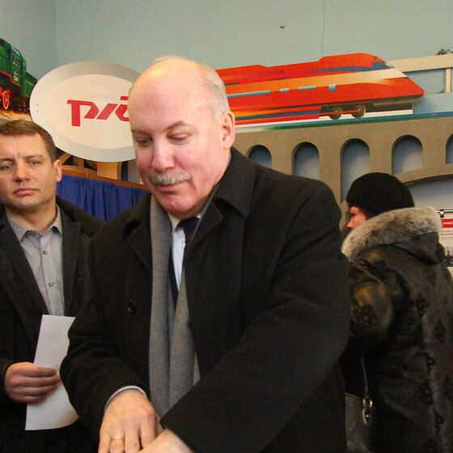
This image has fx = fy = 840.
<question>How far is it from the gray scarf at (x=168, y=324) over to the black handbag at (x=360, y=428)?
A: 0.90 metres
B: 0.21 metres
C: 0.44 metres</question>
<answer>A: 0.90 metres</answer>
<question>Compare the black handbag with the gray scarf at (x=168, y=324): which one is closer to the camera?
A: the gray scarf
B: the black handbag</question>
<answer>A: the gray scarf</answer>
